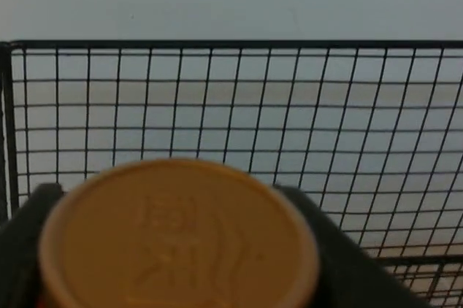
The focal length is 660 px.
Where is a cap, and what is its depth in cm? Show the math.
Location: (177, 242)
Opposite edges: (39, 241), (314, 241)
Size in the image = 314 - 39 = 275 px
Actual size ~ 3.4 cm
Depth = focal length * actual size / size in the image = 660 * 3.4 / 275 = 8.2 cm
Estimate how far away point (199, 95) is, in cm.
40.0
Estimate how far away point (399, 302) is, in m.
0.076
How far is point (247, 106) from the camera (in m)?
0.410
